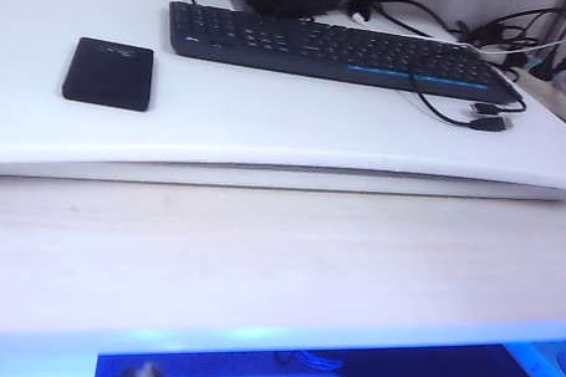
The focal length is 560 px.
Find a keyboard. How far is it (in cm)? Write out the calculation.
Location: (317, 50)
Edges: (171, 28), (503, 77)
Size in the image = √((503 − 171)² + (77 − 28)²) = 336 px
Real size ≈ 43.4 cm
Depth = focal length × real size / size in the image = 560 × 43.4 / 336 = 72.3 cm
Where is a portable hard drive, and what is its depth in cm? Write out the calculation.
Location: (110, 72)
Edges: (69, 67), (150, 81)
Size in the image = √((150 − 69)² + (81 − 67)²) = 82 px
Real size ≈ 7.9 cm
Depth = focal length × real size / size in the image = 560 × 7.9 / 82 = 54.0 cm
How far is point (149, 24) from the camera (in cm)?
70.1
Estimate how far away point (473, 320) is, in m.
0.471
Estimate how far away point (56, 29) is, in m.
0.634
